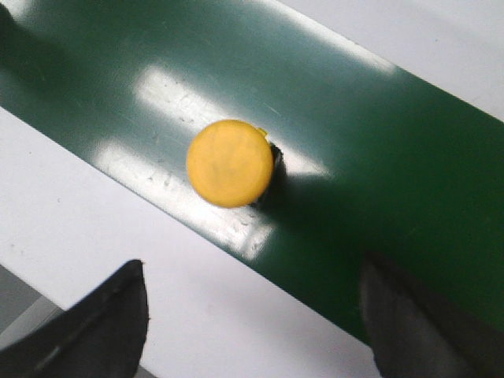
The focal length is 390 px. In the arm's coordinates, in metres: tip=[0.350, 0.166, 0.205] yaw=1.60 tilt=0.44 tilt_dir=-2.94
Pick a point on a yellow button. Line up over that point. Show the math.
Yellow button: pixel (230, 155)
Going straight down, the gripper lands at: (274, 247)
Error right in the image ≈ -0.014 m
Error up in the image ≈ 0.045 m
Image right, in the arm's axes = (cos(yaw), sin(yaw)) = (cos(1.60), sin(1.60)) = (-0.029, 1.000)
Image up, in the arm's axes = (-sin(yaw), cos(yaw)) = (-1.000, -0.029)
Move = error right × image right + error up × image up = -0.014 × (-0.029, 1.000) + 0.045 × (-1.000, -0.029) = (-0.045, -0.015) m
Goal = tip + move = (0.350, 0.166) + (-0.045, -0.015) = (0.305, 0.151) m
Length of the move = √((-0.045)² + (-0.015)²) = 0.047 m
Lined up already (within 0.02 m)? 0.047 ≥ 0.02, so no
